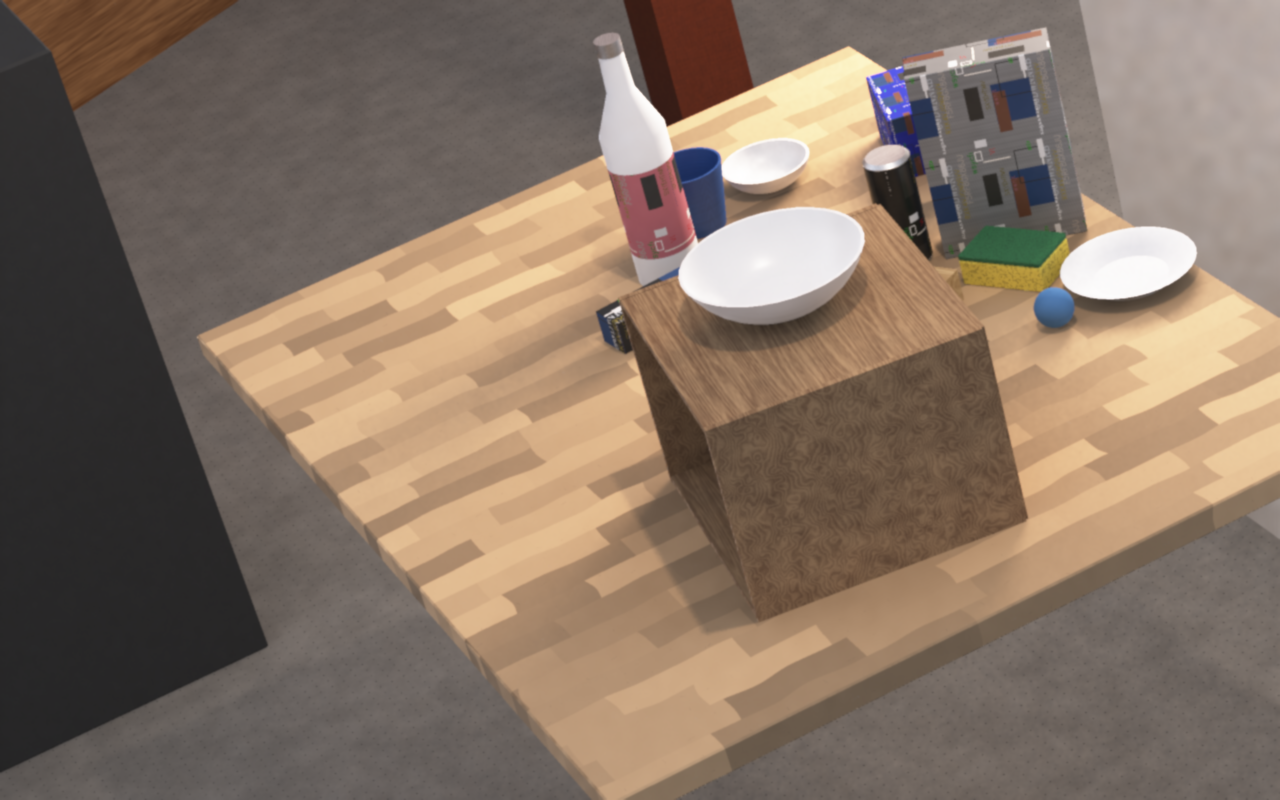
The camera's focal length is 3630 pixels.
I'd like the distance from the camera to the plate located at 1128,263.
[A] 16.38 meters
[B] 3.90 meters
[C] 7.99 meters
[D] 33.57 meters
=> B
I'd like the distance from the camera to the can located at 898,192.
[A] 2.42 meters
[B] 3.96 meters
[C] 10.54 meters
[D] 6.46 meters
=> B
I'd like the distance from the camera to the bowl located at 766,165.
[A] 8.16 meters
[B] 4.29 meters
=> B
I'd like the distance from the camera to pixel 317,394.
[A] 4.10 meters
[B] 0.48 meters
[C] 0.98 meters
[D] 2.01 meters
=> A
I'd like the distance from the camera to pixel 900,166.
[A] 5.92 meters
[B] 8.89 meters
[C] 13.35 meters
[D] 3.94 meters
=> D
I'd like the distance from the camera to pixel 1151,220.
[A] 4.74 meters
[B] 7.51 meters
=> A
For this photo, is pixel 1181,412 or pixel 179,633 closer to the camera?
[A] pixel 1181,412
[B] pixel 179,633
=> A
